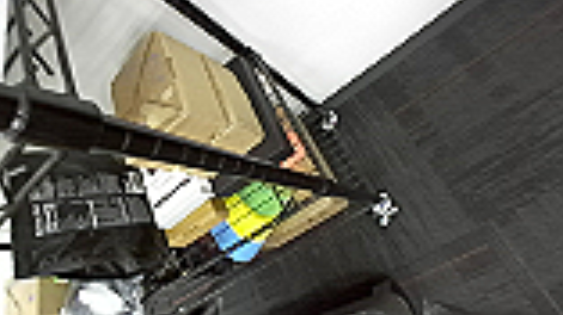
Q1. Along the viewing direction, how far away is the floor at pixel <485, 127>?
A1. 939 millimeters

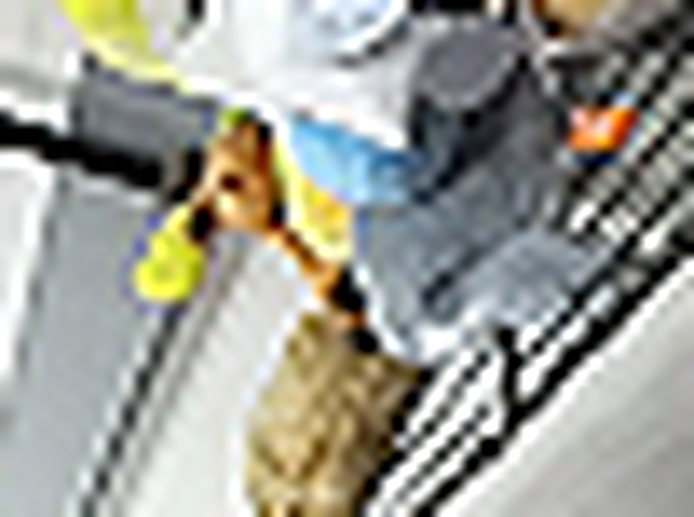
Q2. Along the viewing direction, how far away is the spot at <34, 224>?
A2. 1022 millimeters

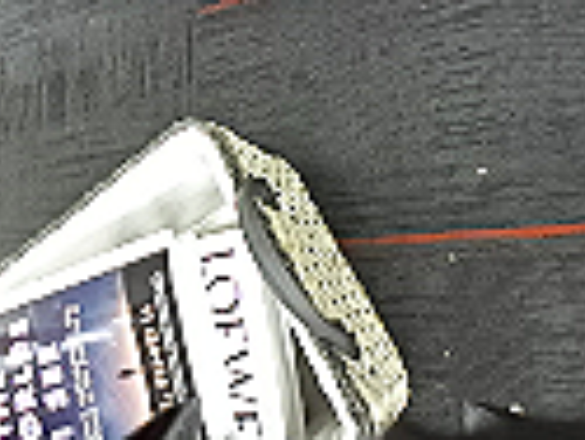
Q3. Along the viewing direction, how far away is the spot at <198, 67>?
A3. 542 millimeters

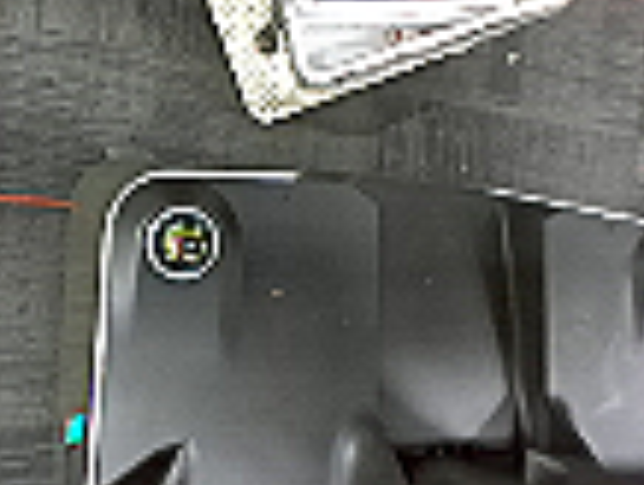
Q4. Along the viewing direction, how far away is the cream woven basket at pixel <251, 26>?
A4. 583 millimeters

